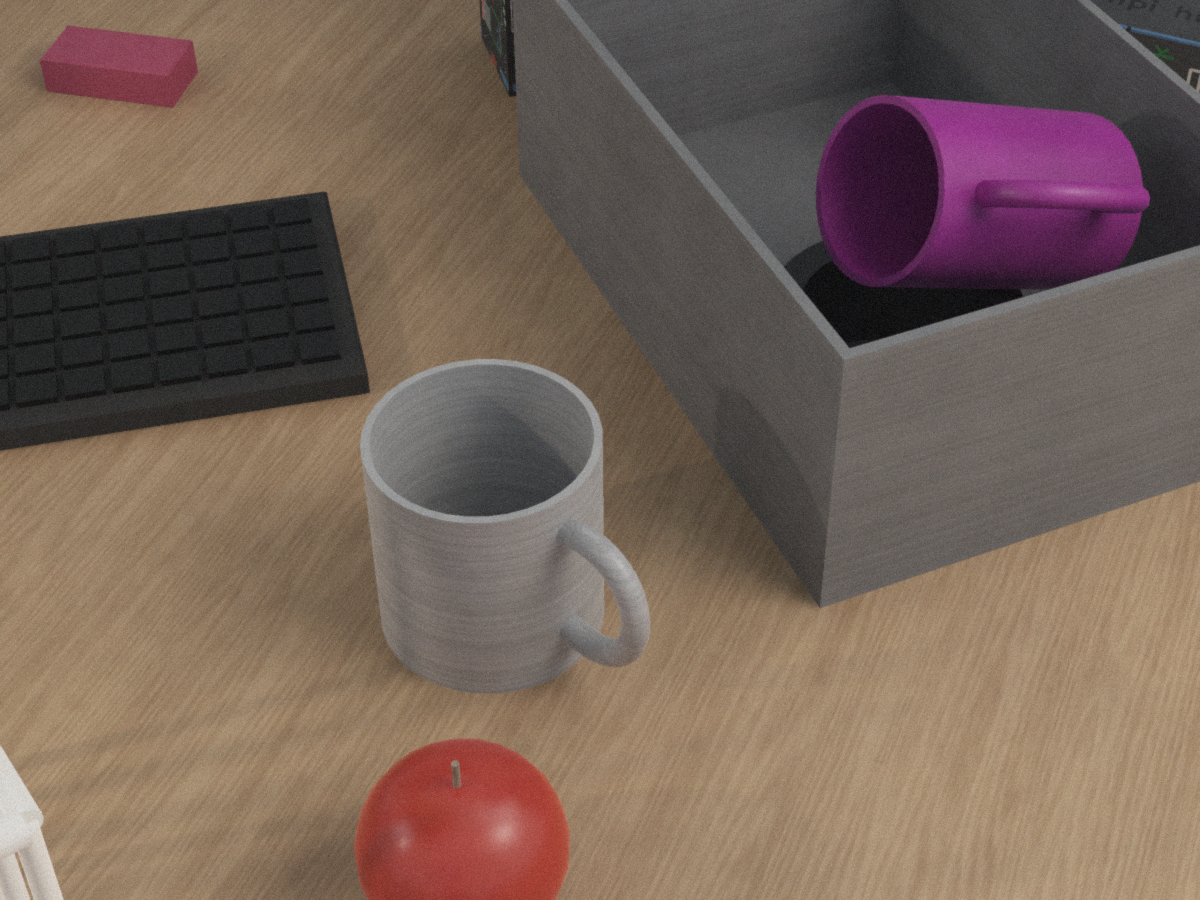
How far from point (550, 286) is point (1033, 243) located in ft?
0.753

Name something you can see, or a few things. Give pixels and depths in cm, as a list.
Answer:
- mug [503,568]: 67.4 cm

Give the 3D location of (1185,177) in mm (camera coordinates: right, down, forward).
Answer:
(230, -107, 793)

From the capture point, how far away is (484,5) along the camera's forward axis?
1010 mm

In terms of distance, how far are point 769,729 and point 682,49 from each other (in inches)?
14.34

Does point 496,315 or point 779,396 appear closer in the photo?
point 779,396

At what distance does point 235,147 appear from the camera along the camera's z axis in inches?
38.03

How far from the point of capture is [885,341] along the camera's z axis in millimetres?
670

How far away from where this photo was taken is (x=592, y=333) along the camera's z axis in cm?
86.2

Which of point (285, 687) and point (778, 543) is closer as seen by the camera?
point (285, 687)

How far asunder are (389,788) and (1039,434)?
0.274m

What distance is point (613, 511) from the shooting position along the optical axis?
30.83 inches

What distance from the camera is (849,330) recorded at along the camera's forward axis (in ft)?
2.780

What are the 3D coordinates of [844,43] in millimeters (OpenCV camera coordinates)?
(117, -195, 970)

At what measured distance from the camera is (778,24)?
0.947 m

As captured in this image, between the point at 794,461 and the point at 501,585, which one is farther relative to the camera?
the point at 794,461

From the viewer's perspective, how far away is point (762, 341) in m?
0.725

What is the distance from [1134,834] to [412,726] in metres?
0.247
